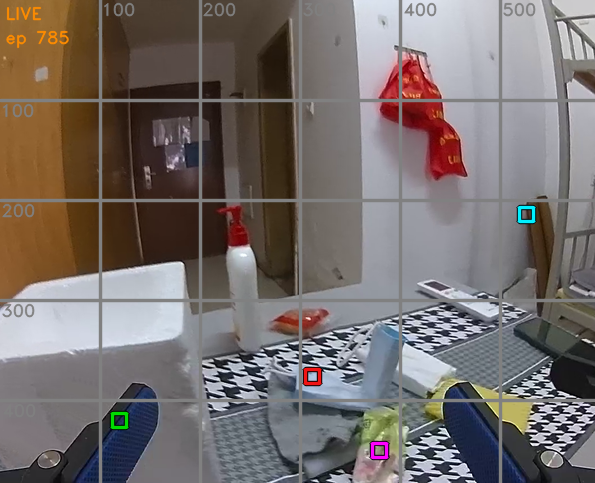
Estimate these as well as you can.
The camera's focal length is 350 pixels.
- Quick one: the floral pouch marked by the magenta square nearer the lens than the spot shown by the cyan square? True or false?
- true
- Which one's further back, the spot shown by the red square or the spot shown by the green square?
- the spot shown by the red square
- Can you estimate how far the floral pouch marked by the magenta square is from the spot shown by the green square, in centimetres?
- roughly 22.7 centimeters
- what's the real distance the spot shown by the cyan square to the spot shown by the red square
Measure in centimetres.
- roughly 232.1 centimeters
